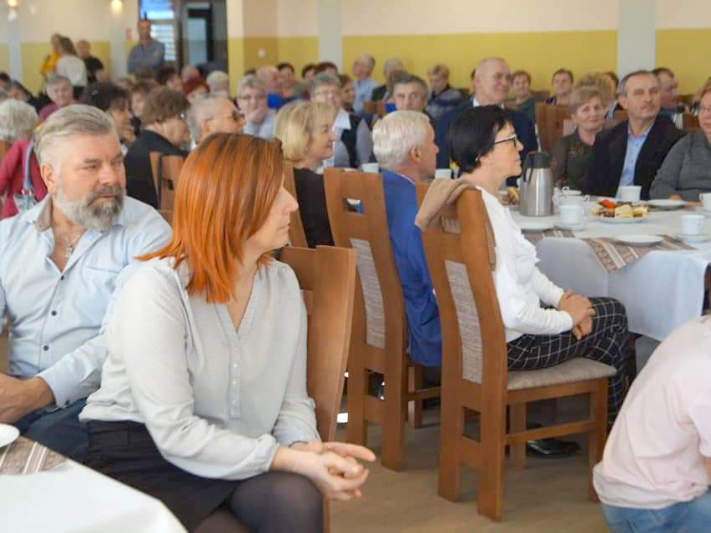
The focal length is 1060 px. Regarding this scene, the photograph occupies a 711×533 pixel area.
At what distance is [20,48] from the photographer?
14.6 metres

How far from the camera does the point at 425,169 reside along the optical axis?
3.73 m

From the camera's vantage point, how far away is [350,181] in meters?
3.35

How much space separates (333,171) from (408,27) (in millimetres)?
9173

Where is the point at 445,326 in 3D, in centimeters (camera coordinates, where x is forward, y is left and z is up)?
(315, -27, -18)

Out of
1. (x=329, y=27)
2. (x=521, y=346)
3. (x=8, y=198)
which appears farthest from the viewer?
(x=329, y=27)

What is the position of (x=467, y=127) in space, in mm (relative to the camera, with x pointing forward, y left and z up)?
(3327, -352, 437)

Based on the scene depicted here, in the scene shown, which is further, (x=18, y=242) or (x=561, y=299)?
(x=561, y=299)

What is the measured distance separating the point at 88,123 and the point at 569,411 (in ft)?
7.47

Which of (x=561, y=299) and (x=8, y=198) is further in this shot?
(x=8, y=198)

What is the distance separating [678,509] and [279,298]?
935 millimetres

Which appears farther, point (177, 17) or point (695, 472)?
point (177, 17)

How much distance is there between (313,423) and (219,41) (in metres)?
13.1

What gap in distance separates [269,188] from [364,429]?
72.1 inches

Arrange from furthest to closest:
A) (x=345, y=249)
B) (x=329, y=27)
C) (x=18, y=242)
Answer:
(x=329, y=27)
(x=18, y=242)
(x=345, y=249)

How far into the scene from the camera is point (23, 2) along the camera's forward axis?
578 inches

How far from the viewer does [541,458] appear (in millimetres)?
3551

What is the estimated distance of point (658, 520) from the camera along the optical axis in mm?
2206

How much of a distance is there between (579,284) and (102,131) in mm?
1648

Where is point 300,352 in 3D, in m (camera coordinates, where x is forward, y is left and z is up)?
(2.08, 0.11, -0.17)

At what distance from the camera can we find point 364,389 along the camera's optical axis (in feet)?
11.8

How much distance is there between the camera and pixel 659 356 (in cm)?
220

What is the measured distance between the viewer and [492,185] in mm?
3335
